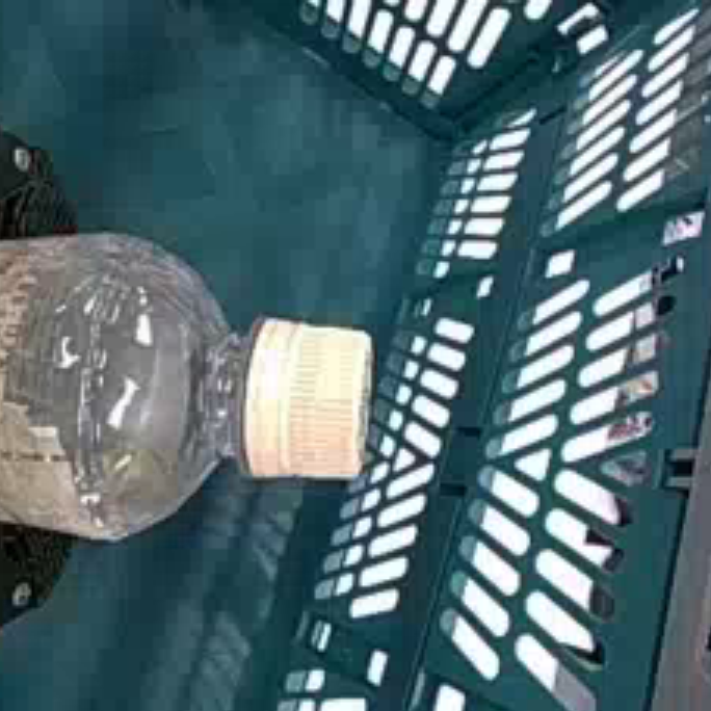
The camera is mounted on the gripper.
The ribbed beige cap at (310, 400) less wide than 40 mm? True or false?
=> True.
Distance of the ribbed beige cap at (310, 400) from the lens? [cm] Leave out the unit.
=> 14
